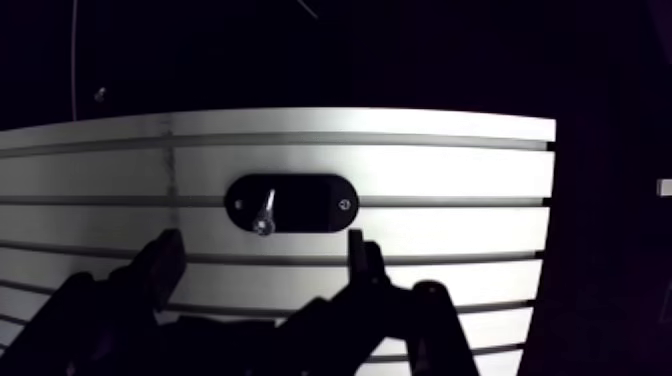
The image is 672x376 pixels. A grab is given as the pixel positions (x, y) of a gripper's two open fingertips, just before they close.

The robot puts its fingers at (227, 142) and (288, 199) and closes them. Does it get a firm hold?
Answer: No

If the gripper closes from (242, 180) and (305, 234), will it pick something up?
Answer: Yes

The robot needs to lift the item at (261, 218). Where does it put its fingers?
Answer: [[250, 249], [335, 165]]

